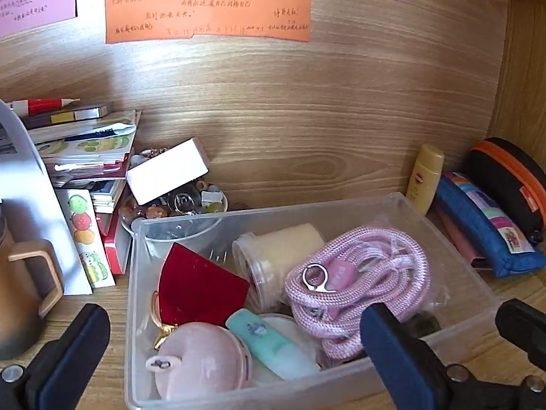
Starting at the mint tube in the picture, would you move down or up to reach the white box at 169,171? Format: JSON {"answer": "up"}
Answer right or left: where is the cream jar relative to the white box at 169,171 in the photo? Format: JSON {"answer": "right"}
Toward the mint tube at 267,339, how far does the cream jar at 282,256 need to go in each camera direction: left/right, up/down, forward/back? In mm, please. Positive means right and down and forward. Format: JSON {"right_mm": -15, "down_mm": 49, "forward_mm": -44}
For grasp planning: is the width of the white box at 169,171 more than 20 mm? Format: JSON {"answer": true}
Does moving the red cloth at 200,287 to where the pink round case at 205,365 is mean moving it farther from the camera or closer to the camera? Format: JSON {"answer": "closer"}
